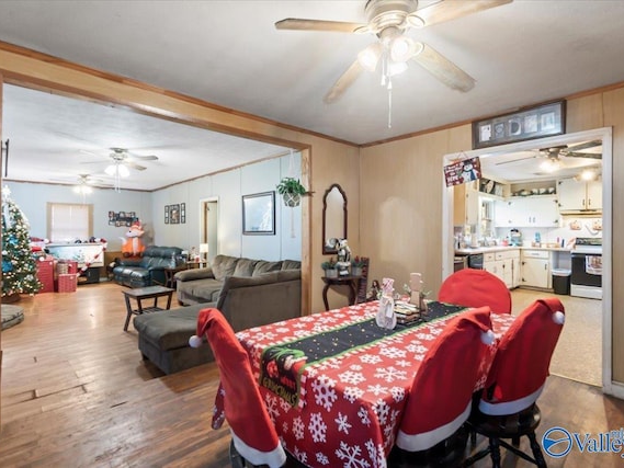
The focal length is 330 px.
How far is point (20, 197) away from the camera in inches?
292

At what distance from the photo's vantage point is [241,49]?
82.0 inches

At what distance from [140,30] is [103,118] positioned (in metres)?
1.99

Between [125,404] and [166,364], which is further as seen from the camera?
[166,364]

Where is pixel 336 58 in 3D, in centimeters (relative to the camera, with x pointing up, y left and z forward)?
(115, -16, 218)

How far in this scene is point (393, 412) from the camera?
1.09 m

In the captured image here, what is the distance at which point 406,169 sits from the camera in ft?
12.9

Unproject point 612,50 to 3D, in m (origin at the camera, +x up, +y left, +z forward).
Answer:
(1.17, -1.91, 2.15)

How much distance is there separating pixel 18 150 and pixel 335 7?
17.5ft

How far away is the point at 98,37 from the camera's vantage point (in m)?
1.94

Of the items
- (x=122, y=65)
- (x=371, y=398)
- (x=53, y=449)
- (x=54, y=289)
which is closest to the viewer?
(x=371, y=398)

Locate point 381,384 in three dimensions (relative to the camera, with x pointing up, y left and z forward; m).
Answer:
(-0.53, -0.24, 1.17)

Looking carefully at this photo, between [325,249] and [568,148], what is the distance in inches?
129

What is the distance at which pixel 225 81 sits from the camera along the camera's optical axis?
2531 mm

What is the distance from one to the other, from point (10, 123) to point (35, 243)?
4.63 meters

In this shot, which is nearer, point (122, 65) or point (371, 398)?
point (371, 398)

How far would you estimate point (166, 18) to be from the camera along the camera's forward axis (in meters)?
1.77

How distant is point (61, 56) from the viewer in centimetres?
214

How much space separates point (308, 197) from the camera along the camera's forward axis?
3.82 m

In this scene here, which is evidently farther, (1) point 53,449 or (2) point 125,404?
(2) point 125,404

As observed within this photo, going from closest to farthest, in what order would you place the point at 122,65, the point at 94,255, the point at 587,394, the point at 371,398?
1. the point at 371,398
2. the point at 122,65
3. the point at 587,394
4. the point at 94,255

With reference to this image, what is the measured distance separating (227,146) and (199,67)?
2.29 metres

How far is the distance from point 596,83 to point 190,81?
3.13 m
